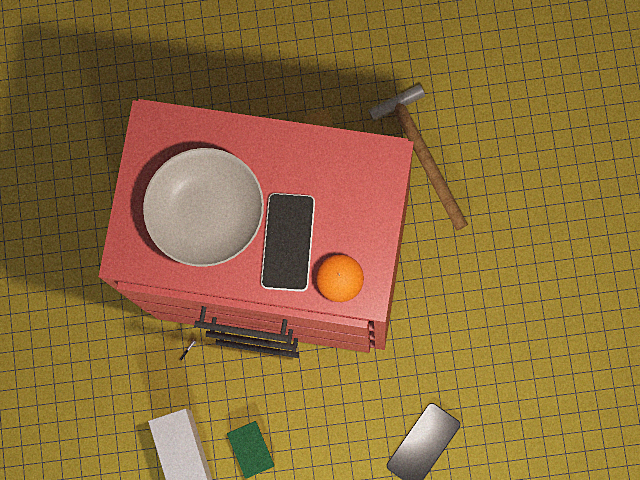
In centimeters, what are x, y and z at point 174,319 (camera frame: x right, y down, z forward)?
(-26.7, 14.6, 248.2)

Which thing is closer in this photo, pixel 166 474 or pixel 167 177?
pixel 167 177

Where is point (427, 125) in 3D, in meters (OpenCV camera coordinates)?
(0.206, -0.220, 2.593)

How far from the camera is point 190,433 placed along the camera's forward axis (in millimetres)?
2430

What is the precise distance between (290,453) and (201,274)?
0.53 m

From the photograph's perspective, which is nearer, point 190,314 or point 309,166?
point 309,166

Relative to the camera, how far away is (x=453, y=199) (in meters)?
2.54

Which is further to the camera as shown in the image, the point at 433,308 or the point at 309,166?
the point at 433,308

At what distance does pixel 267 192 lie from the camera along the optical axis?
213.4 cm

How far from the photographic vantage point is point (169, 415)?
7.996 feet

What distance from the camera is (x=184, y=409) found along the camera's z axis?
2.44 m

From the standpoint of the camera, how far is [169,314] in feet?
7.91

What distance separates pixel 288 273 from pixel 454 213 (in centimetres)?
53.8

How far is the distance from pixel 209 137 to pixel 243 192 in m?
0.11

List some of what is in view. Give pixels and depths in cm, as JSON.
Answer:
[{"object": "phone", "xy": [288, 242], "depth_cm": 211.0}, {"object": "sponge", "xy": [251, 449], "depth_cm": 247.4}]

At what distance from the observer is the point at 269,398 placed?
251.3 cm

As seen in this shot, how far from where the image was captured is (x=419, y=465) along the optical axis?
97.28 inches

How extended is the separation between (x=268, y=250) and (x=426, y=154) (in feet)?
1.83
